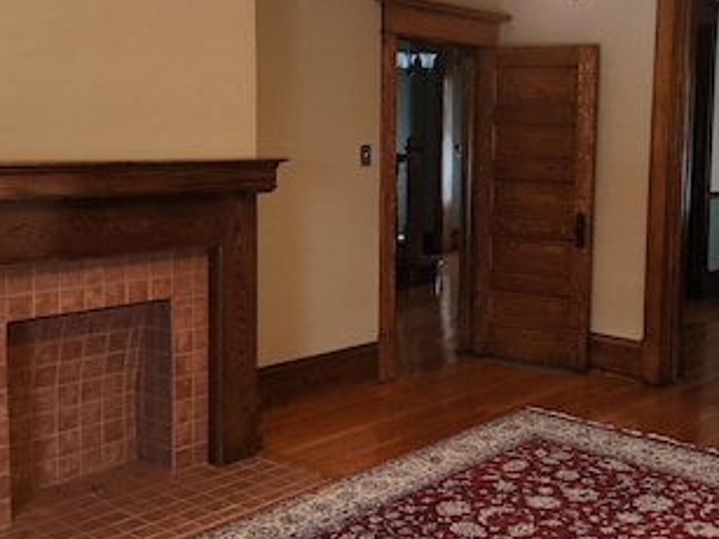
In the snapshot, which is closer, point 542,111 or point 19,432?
point 19,432

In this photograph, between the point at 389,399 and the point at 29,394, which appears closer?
the point at 29,394

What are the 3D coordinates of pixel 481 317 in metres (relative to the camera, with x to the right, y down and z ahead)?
(0.78, 0.31, 6.12)

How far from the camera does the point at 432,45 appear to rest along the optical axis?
6.12 metres

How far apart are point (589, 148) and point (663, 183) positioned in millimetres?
498

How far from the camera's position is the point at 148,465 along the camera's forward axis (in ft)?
13.7

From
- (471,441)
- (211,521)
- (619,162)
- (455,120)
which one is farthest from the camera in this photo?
(455,120)

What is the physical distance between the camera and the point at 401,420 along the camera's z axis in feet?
15.6

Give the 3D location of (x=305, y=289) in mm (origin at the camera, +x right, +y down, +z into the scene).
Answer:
(-277, 103, 5148)

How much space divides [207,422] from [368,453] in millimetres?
708

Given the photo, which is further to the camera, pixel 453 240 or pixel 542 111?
pixel 453 240

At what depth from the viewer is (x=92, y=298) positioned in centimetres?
379

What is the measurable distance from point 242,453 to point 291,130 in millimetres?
1666

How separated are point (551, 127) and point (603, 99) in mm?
350

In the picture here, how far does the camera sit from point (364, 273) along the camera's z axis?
543cm

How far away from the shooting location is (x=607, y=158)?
18.4ft

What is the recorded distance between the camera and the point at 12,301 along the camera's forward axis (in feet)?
11.7

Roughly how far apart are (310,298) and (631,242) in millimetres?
1932

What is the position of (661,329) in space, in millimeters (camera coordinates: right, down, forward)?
(1745, 348, 5408)

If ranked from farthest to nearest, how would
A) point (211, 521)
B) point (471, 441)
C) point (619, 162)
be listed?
point (619, 162) → point (471, 441) → point (211, 521)

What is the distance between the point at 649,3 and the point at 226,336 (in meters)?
3.08

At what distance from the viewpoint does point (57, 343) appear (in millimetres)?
3912

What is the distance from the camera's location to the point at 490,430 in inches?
179
